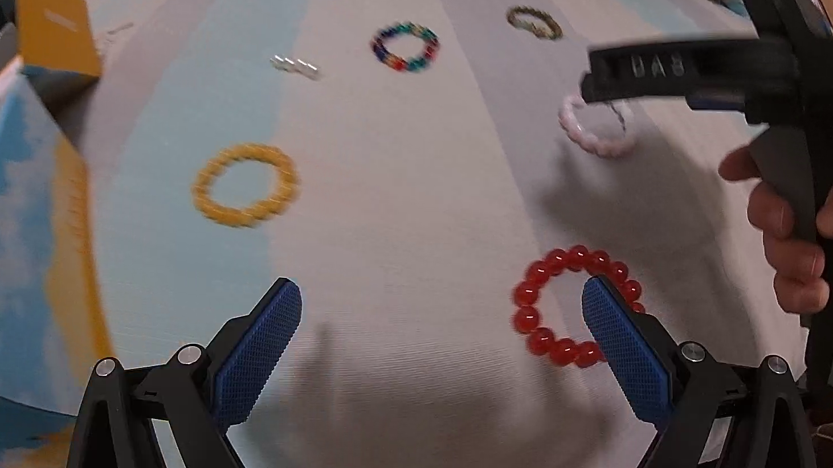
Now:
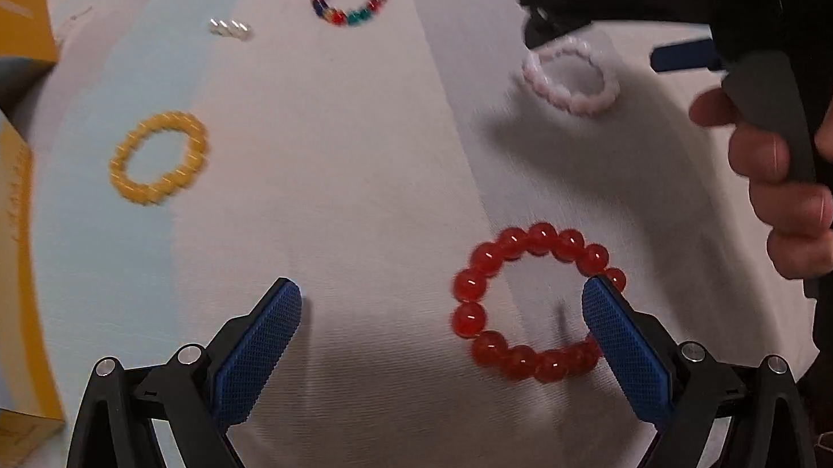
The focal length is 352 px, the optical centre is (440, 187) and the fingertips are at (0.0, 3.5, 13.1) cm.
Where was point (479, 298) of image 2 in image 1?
[534, 303]
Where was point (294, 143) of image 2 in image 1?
[378, 178]
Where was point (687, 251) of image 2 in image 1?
[692, 268]
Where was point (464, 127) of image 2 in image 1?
[515, 165]
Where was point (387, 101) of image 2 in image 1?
[452, 144]
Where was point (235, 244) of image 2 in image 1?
[333, 263]
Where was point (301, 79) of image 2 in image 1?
[375, 121]
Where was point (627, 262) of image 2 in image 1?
[643, 276]
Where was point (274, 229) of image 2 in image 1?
[367, 250]
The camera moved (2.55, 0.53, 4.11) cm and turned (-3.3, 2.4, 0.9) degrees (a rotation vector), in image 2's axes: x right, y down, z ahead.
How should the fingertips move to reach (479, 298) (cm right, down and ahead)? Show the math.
In image 1: (534, 303)
Lens distortion: too large to triangulate
Depth ≈ 12.9 cm
Right of the camera = (x - centre x) * depth / focal length = (479 - 440) * 12.9 / 352 = 1.4 cm
Down from the camera = (y - centre y) * depth / focal length = (298 - 187) * 12.9 / 352 = 4.1 cm
From the fingertips = (right, down, depth) - fingertips = (1.4, 4.1, 12.9) - (0.0, 3.5, 13.1) = (1.4, 0.6, -0.2) cm
Between the fingers? yes
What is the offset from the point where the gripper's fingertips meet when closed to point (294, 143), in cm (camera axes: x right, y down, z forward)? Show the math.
In image 1: (378, 178)
Lens distortion: too large to triangulate
Depth ≈ 15.9 cm
Right of the camera ≈ -7.0 cm
Down from the camera ≈ -2.1 cm
From the fingertips = (right, down, depth) - fingertips = (-7.0, -2.1, 15.9) - (0.0, 3.5, 13.1) = (-7.0, -5.6, 2.8) cm
Between the fingers? no
